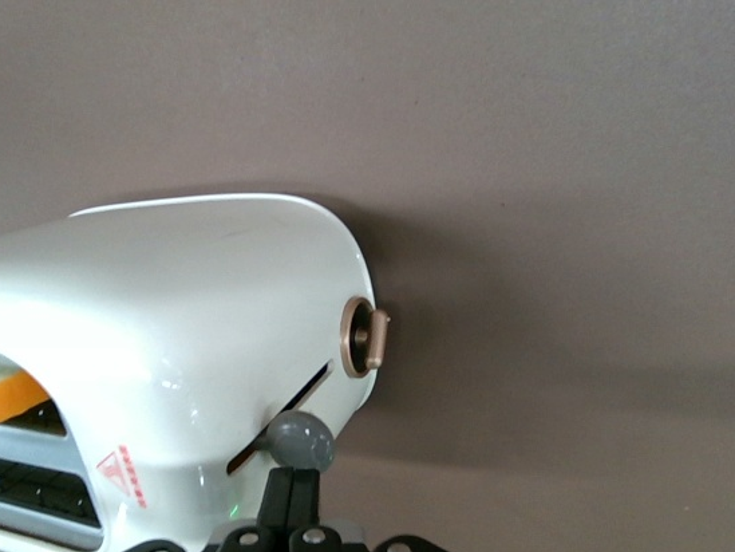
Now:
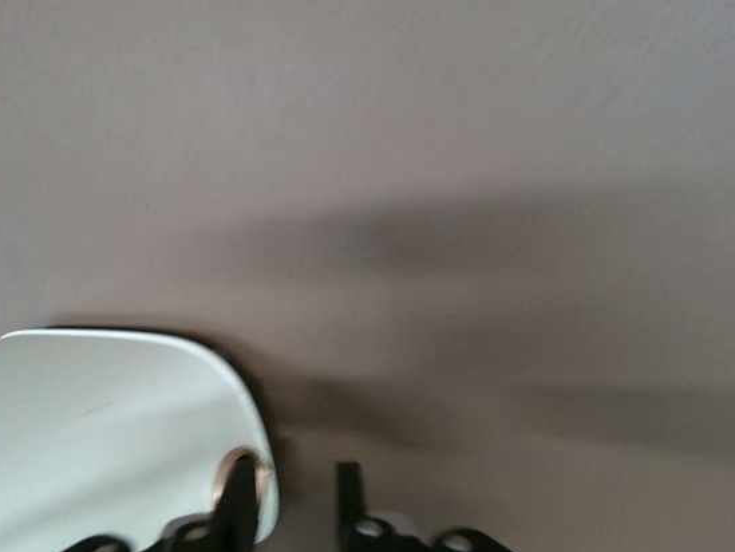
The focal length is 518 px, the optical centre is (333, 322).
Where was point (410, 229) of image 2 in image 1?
[550, 44]
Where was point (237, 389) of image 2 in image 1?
[348, 234]
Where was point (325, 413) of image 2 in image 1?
[437, 258]
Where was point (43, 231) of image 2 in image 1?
[119, 93]
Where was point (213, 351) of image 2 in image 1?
[315, 205]
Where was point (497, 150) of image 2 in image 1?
out of view
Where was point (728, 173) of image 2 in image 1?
out of view
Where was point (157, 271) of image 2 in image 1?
[255, 123]
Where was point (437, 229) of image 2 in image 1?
[579, 41]
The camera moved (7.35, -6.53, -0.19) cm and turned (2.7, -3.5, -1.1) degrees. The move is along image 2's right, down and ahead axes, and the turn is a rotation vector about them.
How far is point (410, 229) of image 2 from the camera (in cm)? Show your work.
In image 1: (550, 44)
Lens distortion: small
Without the rotation = (550, 44) rotated by (-2.7, 3.5, 1.1) degrees = (588, 72)
Disparity in x = 588 - 410 = 178 px
Pixels from centre = 588 - 333 = 255 px
Depth = (focal length * move right - pixels from centre * move ahead) / disparity = (518 * 7.35 - 255 * (-0.19)) / 178 = (3807.3 - (-48.45)) / 178 = 3855.75 / 178 = 21.7 cm
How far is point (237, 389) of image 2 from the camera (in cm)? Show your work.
In image 1: (348, 234)
Lens distortion: small
Without the rotation = (348, 234) rotated by (-2.7, 3.5, 1.1) degrees = (381, 259)
Disparity in x = 381 - 237 = 144 px
Pixels from centre = 381 - 333 = 48 px
Depth = (focal length * move right - pixels from centre * move ahead) / disparity = (518 * 7.35 - 48 * (-0.19)) / 144 = (3807.3 - (-9.12)) / 144 = 3816.42 / 144 = 26.5 cm
